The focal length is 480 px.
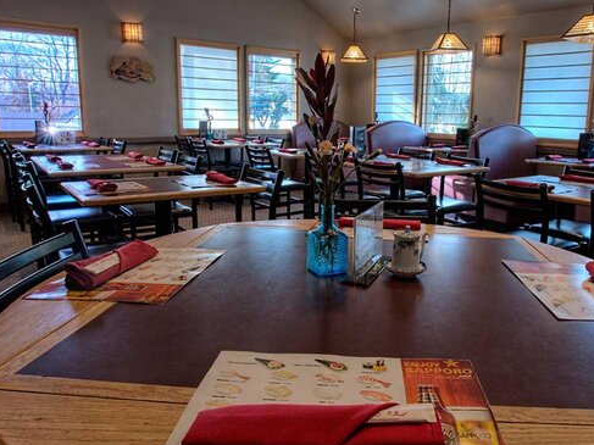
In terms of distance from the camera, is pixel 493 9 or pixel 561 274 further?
pixel 493 9

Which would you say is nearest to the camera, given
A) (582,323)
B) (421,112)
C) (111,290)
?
(582,323)

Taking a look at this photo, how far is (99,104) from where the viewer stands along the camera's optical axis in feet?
22.0

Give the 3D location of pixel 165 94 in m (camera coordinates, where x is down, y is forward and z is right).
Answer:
(-1.85, 7.16, -1.84)

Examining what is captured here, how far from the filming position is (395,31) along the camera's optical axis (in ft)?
25.1

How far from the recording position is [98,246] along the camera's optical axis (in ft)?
9.01

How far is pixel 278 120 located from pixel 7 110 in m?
3.74

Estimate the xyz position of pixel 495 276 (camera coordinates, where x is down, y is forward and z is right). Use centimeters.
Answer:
(16, 132, 58)

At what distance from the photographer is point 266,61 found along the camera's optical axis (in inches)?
313

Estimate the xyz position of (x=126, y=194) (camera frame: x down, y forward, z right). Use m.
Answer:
(-0.16, 2.90, -0.95)

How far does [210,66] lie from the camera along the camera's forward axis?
753 cm

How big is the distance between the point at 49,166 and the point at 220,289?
3.39 meters

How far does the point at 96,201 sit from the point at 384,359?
2.27 m

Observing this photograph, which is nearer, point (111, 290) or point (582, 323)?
point (582, 323)

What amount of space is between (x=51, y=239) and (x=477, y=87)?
629cm

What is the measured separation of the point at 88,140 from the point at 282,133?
10.1ft

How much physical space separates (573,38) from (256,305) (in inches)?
164

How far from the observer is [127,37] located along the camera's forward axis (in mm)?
6698

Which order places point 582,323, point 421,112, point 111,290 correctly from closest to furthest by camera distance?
point 582,323
point 111,290
point 421,112

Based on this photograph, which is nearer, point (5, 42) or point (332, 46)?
point (5, 42)

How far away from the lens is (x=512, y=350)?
90 cm

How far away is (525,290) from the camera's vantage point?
3.94 ft

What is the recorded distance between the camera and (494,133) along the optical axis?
528 cm
